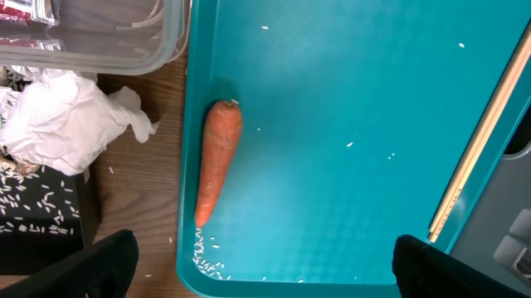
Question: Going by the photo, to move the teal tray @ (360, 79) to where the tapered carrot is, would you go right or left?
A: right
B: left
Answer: B

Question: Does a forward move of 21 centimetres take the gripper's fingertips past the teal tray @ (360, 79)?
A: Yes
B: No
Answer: A

